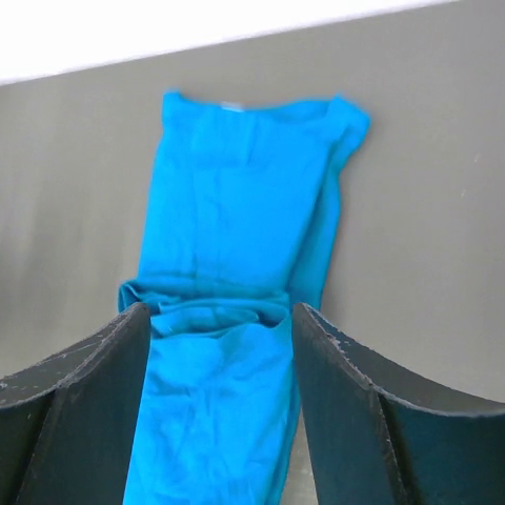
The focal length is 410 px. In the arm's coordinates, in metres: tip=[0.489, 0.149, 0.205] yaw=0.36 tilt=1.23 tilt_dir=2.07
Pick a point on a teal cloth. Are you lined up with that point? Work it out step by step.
Teal cloth: at (243, 216)
Where the gripper would land if lowered vertically: (308, 356)
Error right in the picture ≈ -0.042 m
Error up in the picture ≈ 0.110 m
Picture right, in the arm's axes = (cos(yaw), sin(yaw)) = (cos(0.36), sin(0.36)) = (0.936, 0.352)
Picture up, in the arm's axes = (-sin(yaw), cos(yaw)) = (-0.352, 0.936)
Move = error right × picture right + error up × picture up = -0.042 × (0.936, 0.352) + 0.110 × (-0.352, 0.936) = (-0.078, 0.088) m
Target = tip + move = (0.489, 0.149) + (-0.078, 0.088) = (0.411, 0.237) m
Distance to move = √((-0.078)² + 0.088²) = 0.118 m
Lined up (within 0.02 m)? 0.118 ≥ 0.02, so no
